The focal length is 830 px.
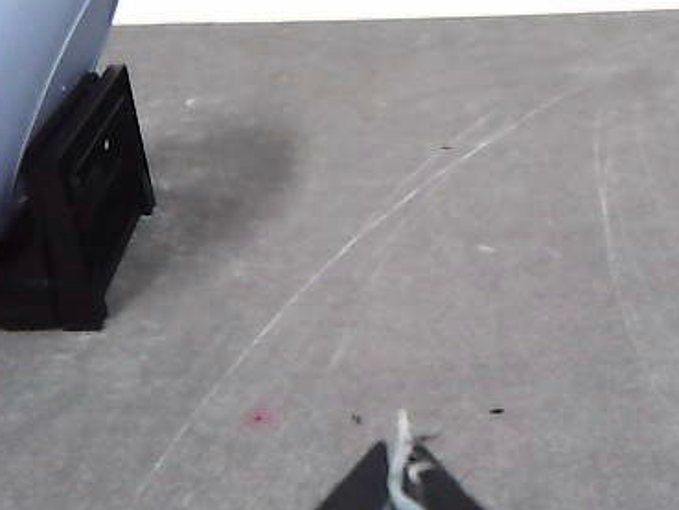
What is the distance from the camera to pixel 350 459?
289 millimetres

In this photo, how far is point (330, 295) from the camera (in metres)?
0.378

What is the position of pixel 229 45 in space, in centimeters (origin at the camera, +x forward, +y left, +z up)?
(69.3, 8.8, 16.9)

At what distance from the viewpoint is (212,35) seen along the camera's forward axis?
0.720 metres

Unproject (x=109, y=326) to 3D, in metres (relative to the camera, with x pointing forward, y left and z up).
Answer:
(0.365, 0.099, -0.031)

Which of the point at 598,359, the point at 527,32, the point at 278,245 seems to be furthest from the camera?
the point at 527,32

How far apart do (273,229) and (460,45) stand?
1.060 feet

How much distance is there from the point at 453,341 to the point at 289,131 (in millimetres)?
241

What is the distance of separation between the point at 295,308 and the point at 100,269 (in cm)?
8.9

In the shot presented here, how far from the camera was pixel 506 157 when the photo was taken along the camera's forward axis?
1.624ft

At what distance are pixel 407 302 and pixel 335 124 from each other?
0.694 ft

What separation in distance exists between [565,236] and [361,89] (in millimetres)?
238

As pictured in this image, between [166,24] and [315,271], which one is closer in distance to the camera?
[315,271]

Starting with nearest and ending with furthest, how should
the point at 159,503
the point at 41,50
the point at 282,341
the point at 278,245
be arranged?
the point at 159,503 → the point at 41,50 → the point at 282,341 → the point at 278,245

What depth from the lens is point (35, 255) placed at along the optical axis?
357 mm

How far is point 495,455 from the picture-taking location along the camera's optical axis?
0.285m

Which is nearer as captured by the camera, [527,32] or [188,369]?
[188,369]

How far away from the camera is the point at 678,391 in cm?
30.7

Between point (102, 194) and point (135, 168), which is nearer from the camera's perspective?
point (102, 194)

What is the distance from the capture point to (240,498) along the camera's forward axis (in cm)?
27.6

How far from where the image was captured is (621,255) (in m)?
0.395

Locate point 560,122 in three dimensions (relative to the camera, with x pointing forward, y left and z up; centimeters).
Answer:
(53.9, -14.4, 8.7)

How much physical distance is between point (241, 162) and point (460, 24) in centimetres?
31.4
